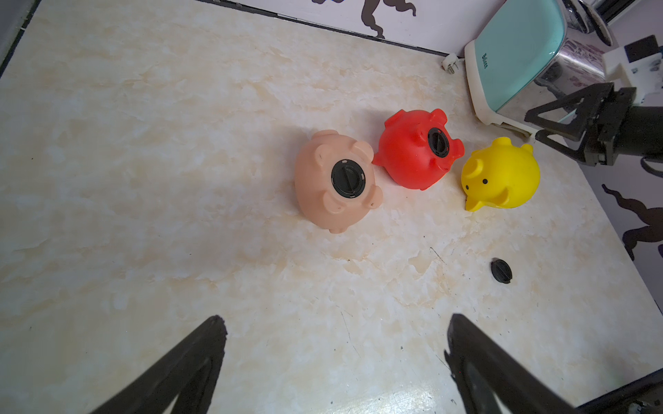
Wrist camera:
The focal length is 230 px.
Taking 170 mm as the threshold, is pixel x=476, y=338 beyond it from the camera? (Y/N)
N
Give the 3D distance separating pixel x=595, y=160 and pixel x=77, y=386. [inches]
approximately 26 in
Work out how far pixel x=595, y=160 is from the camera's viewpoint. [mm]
approximately 339 mm
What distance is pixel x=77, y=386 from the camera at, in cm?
approximately 21 cm
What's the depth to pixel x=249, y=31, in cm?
approximately 44 cm
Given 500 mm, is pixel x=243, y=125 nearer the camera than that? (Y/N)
Y
